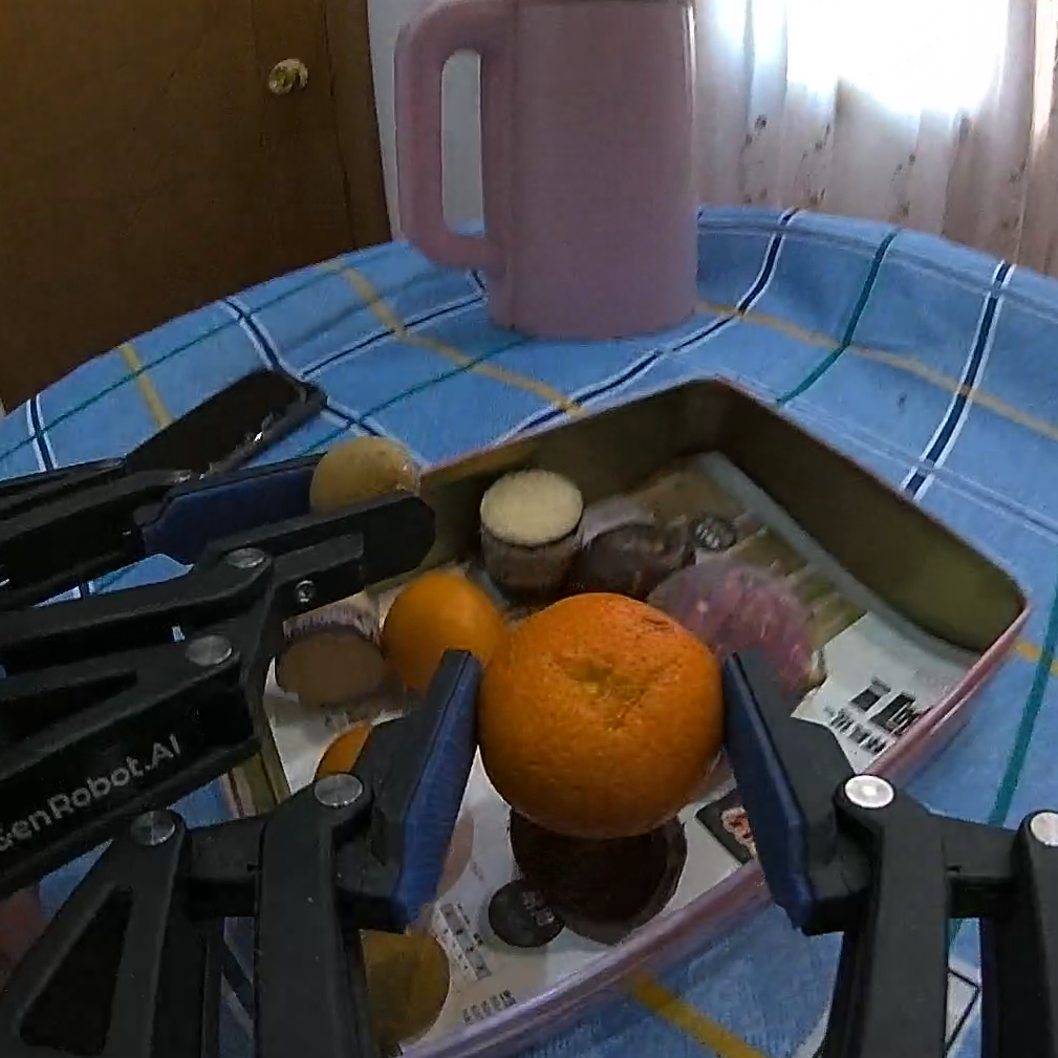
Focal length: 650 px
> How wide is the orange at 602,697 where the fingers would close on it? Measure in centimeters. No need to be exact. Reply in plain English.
Best guess: 4 centimeters.
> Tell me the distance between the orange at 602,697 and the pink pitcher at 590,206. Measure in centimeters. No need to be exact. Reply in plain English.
Best guess: 30 centimeters.
